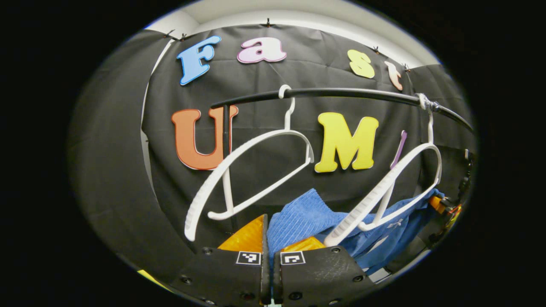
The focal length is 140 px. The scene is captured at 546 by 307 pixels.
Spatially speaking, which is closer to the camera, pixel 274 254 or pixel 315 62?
pixel 274 254

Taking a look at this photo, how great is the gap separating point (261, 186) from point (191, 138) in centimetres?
36.2

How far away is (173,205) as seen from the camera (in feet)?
1.729

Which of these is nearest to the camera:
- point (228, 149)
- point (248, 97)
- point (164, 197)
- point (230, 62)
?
point (248, 97)

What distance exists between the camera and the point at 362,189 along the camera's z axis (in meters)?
0.576

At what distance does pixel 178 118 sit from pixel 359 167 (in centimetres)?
84.8

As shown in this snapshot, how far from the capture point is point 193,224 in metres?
0.076

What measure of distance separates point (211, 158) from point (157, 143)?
30.2 cm

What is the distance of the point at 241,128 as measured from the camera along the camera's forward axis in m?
0.493

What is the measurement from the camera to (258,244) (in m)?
0.080

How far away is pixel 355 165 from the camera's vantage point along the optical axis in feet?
1.798

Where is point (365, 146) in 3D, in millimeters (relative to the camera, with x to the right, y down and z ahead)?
(430, -51, 526)

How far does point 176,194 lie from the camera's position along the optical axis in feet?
1.700

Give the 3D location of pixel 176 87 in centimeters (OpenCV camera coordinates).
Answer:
(-43.4, -35.4, 42.6)

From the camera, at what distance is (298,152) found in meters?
0.521

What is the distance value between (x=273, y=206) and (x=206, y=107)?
55.1cm

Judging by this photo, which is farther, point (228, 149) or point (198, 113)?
point (198, 113)
